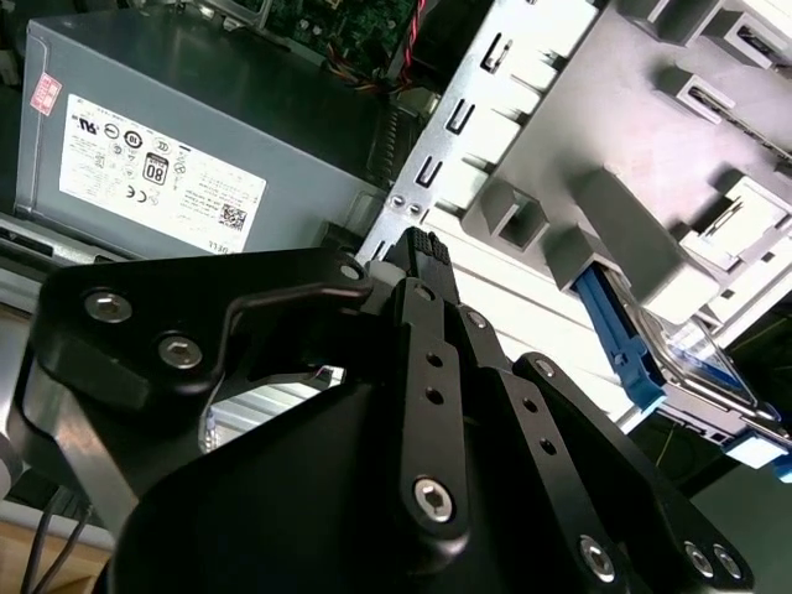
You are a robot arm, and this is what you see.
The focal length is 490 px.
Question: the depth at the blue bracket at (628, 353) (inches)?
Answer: 10.9

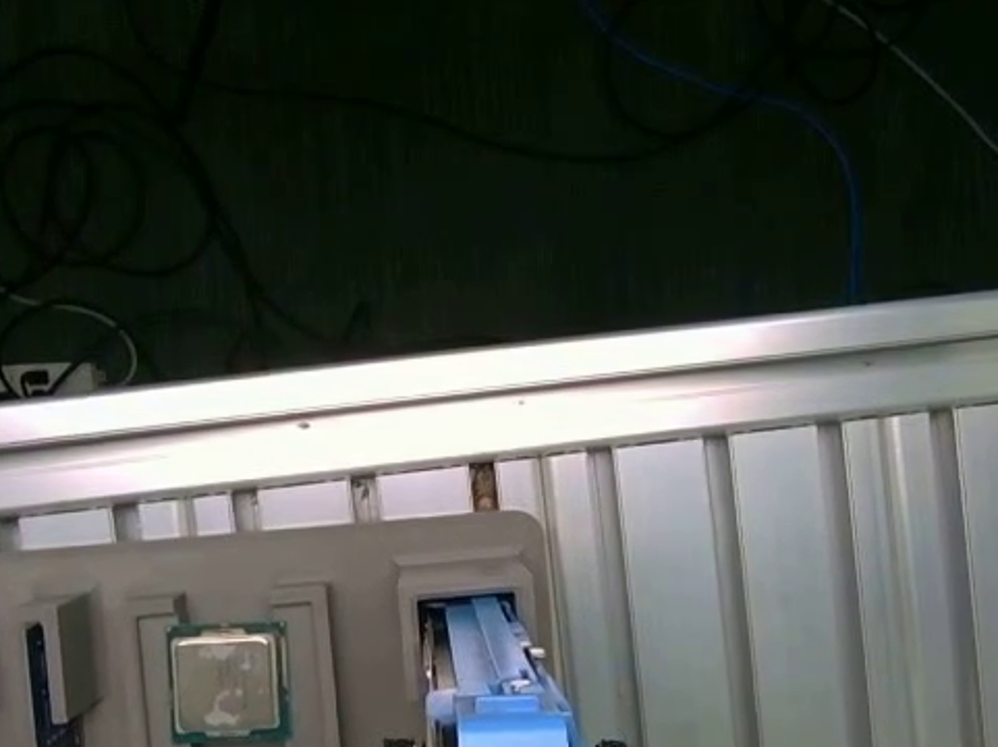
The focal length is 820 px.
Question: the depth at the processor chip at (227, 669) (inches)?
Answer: 10.0

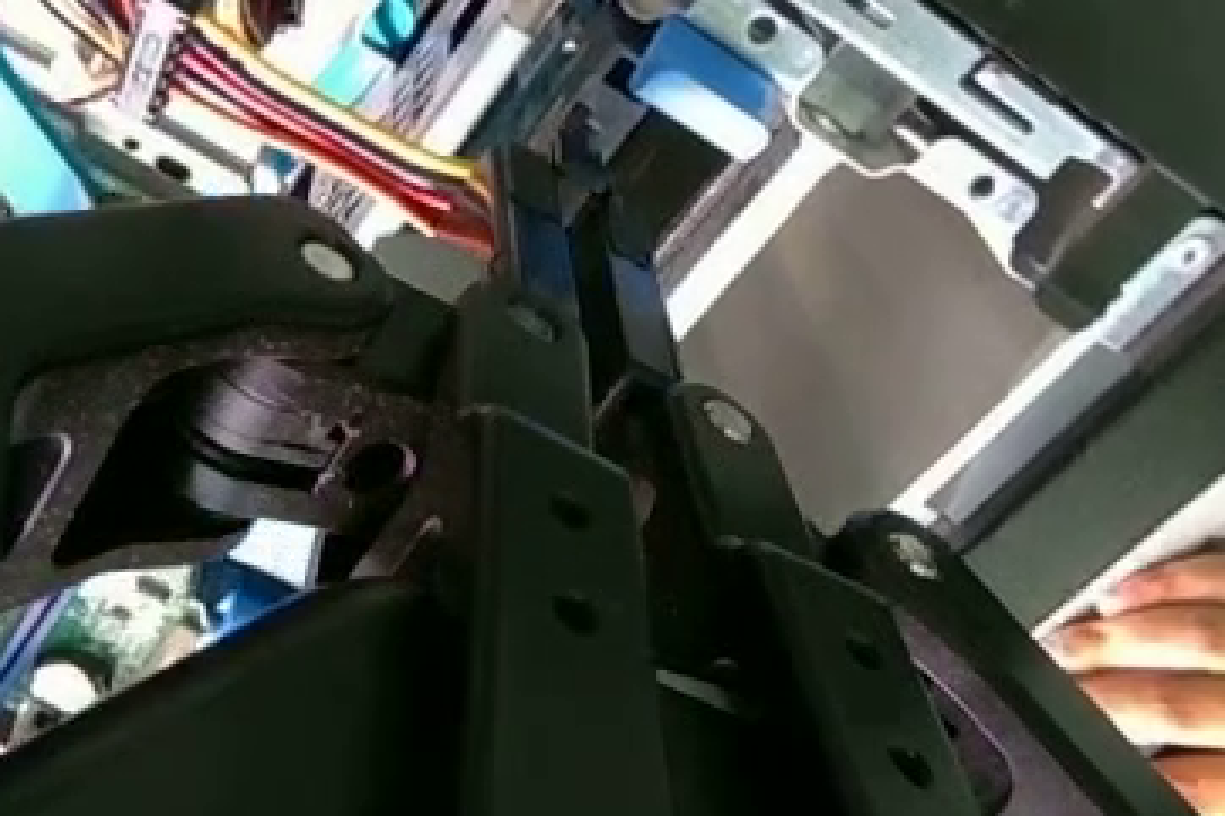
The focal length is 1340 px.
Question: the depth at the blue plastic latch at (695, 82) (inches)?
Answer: 6.1

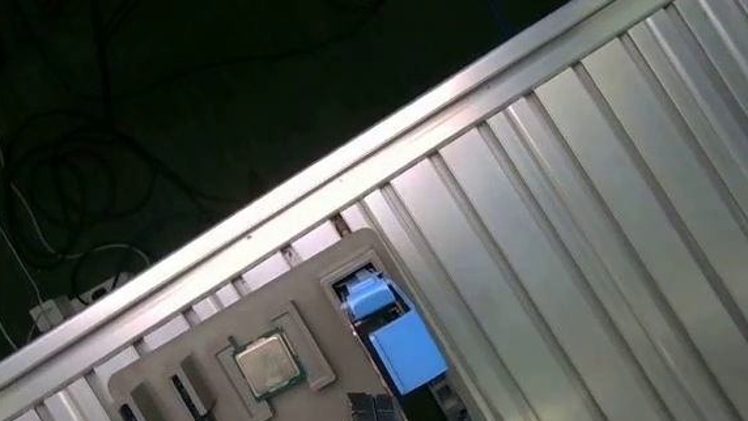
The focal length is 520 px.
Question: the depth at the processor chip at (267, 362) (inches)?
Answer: 13.1

